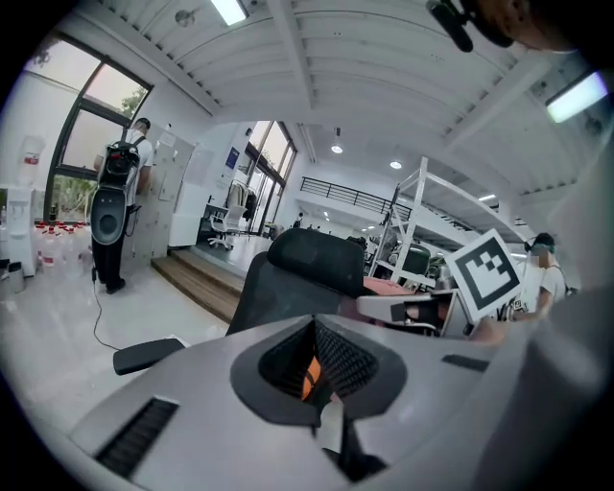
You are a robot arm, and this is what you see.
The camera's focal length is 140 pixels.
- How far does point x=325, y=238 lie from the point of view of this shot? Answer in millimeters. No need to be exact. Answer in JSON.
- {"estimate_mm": 518}
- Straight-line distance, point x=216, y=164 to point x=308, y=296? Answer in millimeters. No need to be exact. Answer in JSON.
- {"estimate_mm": 3511}
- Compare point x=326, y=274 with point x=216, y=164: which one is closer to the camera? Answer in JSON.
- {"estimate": "point x=326, y=274"}
